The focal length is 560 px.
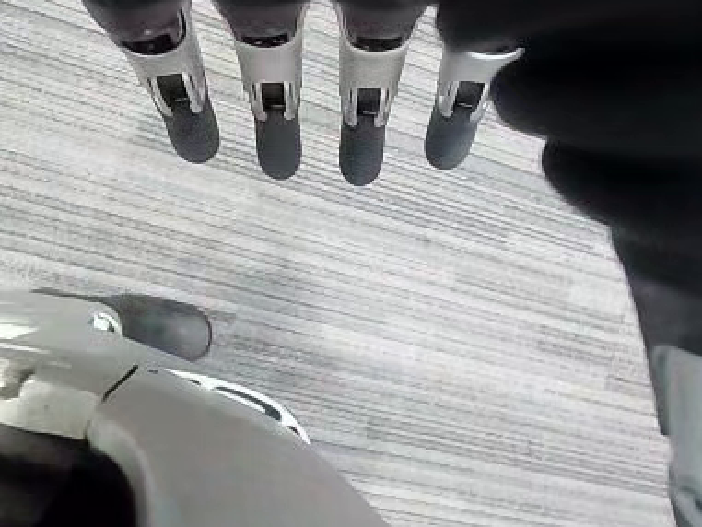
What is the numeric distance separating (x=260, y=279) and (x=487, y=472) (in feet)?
1.120

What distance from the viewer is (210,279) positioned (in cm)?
56.0

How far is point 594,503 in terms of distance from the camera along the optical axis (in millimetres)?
665

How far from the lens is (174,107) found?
14.4 cm

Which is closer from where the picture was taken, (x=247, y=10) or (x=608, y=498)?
(x=247, y=10)

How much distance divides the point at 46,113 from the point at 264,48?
0.486 meters

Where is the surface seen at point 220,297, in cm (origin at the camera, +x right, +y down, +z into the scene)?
(-13.2, 3.5, 56.1)

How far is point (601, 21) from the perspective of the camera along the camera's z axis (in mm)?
59

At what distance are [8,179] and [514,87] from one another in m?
0.559

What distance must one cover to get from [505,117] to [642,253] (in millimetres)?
27

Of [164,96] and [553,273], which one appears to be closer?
[164,96]

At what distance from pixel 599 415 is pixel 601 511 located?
11.8 centimetres

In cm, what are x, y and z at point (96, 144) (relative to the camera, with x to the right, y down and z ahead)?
(-24.1, -11.2, 53.7)

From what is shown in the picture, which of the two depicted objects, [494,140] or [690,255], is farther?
[494,140]

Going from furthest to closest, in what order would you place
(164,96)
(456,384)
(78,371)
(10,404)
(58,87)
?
(456,384), (58,87), (78,371), (10,404), (164,96)

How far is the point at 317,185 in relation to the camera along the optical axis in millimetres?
587

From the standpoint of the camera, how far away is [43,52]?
1.736 feet

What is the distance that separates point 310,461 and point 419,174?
1.628 ft

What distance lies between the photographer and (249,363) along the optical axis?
56.8 cm

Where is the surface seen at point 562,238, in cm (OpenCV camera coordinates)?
(24.6, -2.8, 65.9)

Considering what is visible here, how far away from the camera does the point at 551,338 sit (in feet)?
2.150

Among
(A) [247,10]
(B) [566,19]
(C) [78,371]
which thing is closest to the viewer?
(B) [566,19]

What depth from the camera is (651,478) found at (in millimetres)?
686
